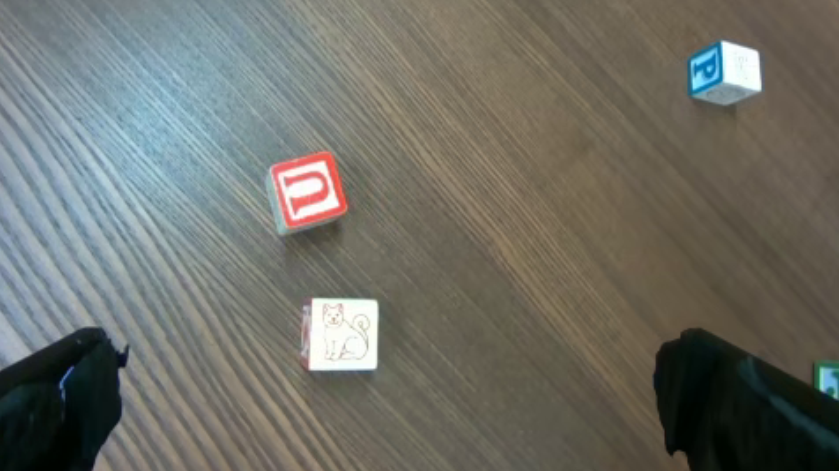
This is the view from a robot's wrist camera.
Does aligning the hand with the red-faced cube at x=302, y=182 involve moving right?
no

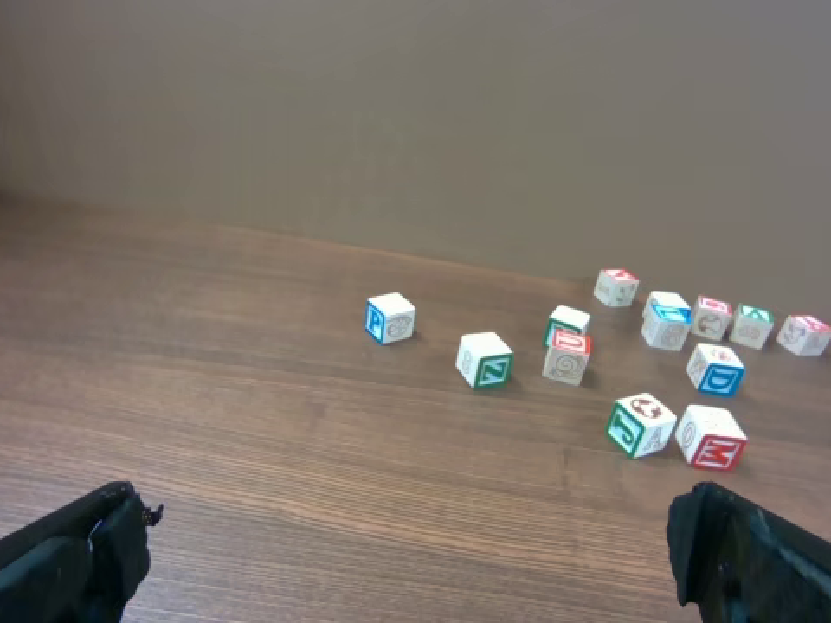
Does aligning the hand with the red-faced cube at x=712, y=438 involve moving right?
yes

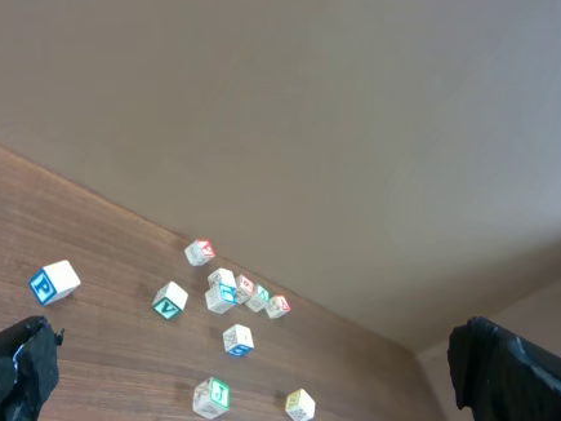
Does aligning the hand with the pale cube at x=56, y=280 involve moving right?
no

